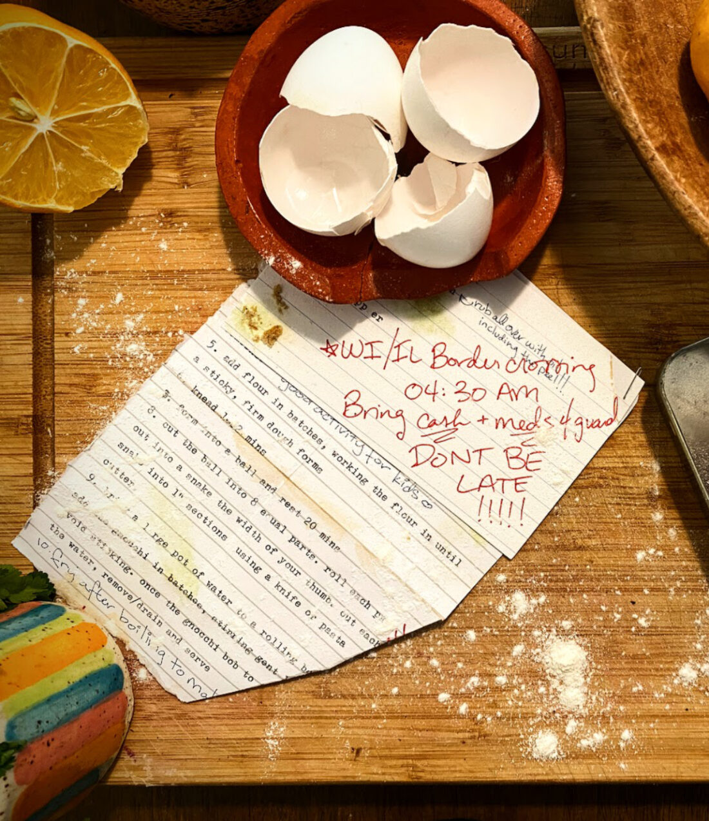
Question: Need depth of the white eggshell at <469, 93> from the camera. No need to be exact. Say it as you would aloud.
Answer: Thirty-five centimetres.

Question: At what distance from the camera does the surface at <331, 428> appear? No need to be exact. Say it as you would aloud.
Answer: Thirty-eight centimetres.

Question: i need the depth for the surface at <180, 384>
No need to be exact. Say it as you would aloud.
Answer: Thirty-eight centimetres.

